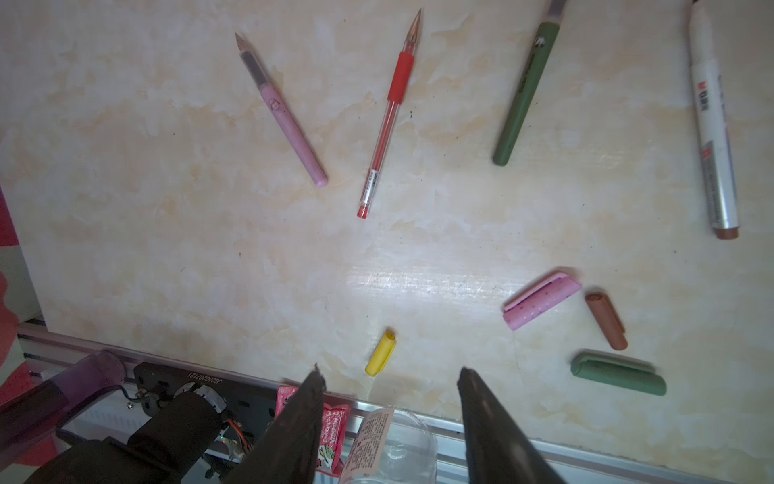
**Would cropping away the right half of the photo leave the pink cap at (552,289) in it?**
no

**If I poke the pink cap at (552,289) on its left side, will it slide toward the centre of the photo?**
no

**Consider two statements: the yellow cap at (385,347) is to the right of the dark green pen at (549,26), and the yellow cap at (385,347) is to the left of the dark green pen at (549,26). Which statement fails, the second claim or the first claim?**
the first claim

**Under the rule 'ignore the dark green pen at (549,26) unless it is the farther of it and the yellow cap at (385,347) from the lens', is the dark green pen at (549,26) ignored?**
yes

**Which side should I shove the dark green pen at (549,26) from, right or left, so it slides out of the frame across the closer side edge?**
left

